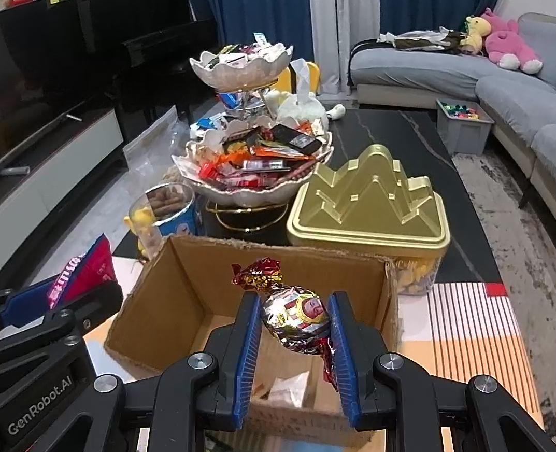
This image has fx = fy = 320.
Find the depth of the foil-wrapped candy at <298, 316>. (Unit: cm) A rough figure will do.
11 cm
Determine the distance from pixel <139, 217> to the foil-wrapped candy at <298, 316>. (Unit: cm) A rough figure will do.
46 cm
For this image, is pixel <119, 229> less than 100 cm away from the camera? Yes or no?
no
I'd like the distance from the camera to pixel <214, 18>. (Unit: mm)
2179 mm
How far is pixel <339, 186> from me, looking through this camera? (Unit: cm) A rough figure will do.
38 cm
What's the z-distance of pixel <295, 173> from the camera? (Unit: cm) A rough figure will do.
51 cm
